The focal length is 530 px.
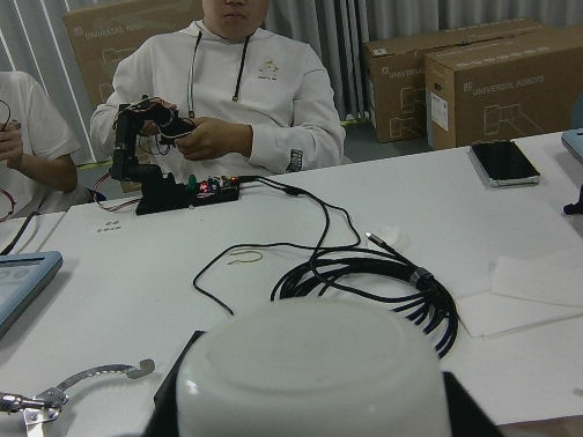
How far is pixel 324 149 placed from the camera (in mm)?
1261

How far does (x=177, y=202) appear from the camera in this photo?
0.99m

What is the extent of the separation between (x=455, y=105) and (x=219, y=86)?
141.1 cm

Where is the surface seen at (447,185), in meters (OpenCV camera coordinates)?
(0.264, -0.056, 0.915)

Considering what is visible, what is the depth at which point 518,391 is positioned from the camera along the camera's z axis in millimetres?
540

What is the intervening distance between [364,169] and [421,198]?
15.7cm

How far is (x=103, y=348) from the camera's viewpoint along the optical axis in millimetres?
681

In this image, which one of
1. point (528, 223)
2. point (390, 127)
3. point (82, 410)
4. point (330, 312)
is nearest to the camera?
point (330, 312)

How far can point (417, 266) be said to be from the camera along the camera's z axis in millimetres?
704

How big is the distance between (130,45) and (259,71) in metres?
1.49

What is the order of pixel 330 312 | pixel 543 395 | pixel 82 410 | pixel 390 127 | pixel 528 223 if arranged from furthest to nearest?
pixel 390 127 → pixel 528 223 → pixel 82 410 → pixel 543 395 → pixel 330 312

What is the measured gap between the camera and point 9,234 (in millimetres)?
995

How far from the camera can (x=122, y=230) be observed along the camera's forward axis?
0.95 meters

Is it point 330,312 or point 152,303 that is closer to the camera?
point 330,312

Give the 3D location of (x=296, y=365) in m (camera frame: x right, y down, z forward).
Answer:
(0.001, 0.030, 0.110)

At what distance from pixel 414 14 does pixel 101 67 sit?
1671 mm

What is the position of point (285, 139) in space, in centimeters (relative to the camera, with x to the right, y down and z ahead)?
(-1.5, -17.9, 120.2)

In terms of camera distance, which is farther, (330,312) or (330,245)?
(330,245)

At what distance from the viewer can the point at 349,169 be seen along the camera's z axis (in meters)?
1.03

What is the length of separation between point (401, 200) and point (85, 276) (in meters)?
0.53

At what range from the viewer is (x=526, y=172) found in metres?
0.89

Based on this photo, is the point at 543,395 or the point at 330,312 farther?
the point at 543,395

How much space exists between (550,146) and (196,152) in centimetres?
69.5
